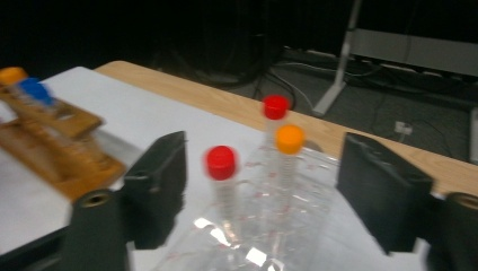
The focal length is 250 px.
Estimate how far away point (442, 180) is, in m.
0.310
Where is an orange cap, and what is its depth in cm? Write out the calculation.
Position in the image: (289, 134)
Endpoints: (290, 125), (290, 154)
Apparent size = 154 - 125 = 29 px
Physical size ≈ 2.0 cm
Depth = focal length × physical size / apparent size = 250 × 2.0 / 29 = 17.2 cm
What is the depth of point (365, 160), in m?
0.083
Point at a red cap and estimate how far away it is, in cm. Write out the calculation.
Position in the image: (276, 103)
Endpoints: (264, 107), (288, 107)
Apparent size = 288 - 264 = 24 px
Physical size ≈ 1.9 cm
Depth = focal length × physical size / apparent size = 250 × 1.9 / 24 = 19.8 cm
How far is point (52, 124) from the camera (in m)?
0.258
